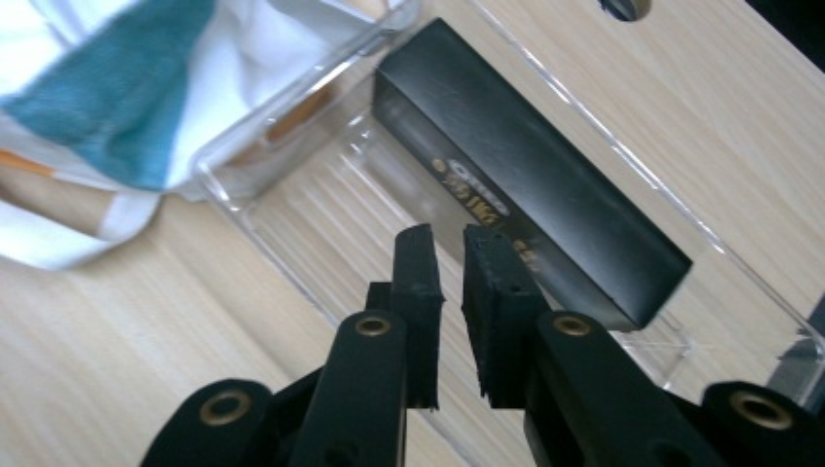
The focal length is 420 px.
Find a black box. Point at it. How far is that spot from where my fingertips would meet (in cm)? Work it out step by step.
Where the fingertips would meet: at (445, 258), depth ≈ 11.2 cm
Black box: at (520, 178), depth ≈ 21.0 cm
Forward = object depth - fingertip depth = 21.0 - 11.2 = 9.8 cm
Right of the fingertips ≈ 4.5 cm
Down from the fingertips ≈ -3.4 cm
Total distance = √(forward² + right² + down²) = √(9.8² + 4.5² + (-3.4)²) = 11.3 cm
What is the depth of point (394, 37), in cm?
21.6
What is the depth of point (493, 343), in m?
0.078
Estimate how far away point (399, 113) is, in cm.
22.8
